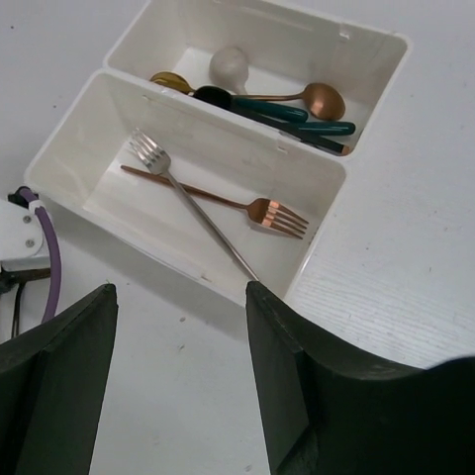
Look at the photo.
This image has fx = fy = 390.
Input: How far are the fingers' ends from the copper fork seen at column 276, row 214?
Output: It's 261 mm.
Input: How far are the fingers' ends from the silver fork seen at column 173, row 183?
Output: It's 285 mm.
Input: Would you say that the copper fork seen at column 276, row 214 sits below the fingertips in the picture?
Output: No.
